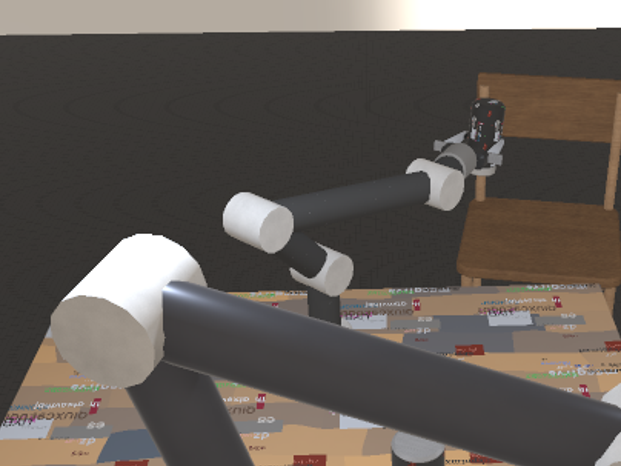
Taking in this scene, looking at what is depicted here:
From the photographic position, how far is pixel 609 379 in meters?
1.40

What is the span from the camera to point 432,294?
1.63m

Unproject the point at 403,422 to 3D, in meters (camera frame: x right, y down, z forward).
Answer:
(0.081, 0.166, 0.817)

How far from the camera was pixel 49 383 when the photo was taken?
148.3 centimetres

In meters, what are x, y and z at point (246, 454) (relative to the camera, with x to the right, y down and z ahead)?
(-0.064, 0.223, 0.957)

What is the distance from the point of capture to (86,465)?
1320mm

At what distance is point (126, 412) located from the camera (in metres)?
1.41

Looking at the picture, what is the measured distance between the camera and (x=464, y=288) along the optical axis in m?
1.64

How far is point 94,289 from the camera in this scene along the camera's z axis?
0.83m

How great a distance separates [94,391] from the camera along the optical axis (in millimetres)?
1459

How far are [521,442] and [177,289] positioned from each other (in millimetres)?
333

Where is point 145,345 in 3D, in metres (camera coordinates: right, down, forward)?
(-0.141, 0.097, 0.834)

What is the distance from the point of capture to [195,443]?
35.83 inches
